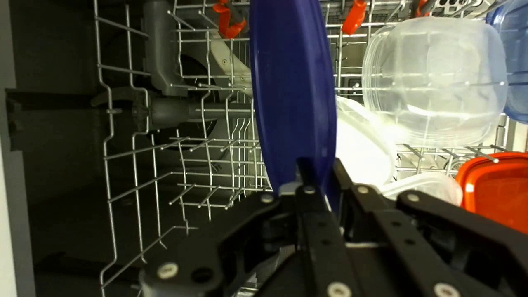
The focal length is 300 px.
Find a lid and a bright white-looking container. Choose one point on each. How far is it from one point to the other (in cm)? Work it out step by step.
Lid: at (294, 104), depth ≈ 16.7 cm
Bright white-looking container: at (435, 83), depth ≈ 37.1 cm
Gap in the image plane ≈ 19.9 cm
Depth gap = 37.1 - 16.7 = 20.4 cm
Distance = sqrt(gap in the image plane^2 + depth gap^2) = sqrt(19.9^2 + 20.4^2) = 28.5 cm
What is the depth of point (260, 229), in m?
0.115
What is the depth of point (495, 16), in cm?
38.1
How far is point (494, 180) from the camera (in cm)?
38.3
